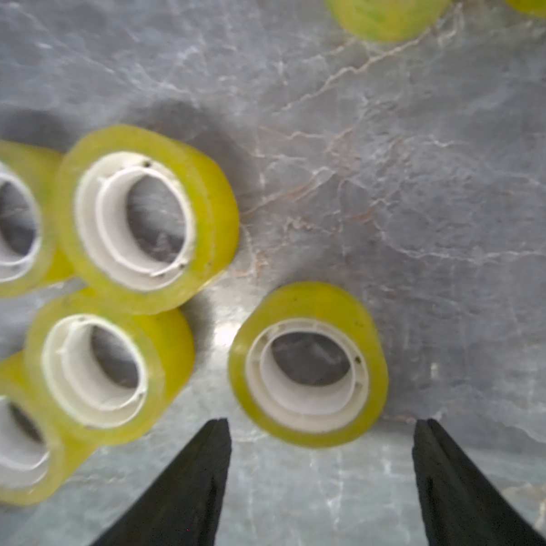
Q: What is the up/down distance the TCP must travel in the tool frame to align with the roll seen at (311, 416), in centimetres? Tell me briefly.
A: Should be 0.2 centimeters up.
Q: How far ahead of the fingertips is the roll seen at (311, 416), measured along the gripper's pointing direction, in centimetres? Tell me briefly.
A: Around 0.7 centimeters forward.
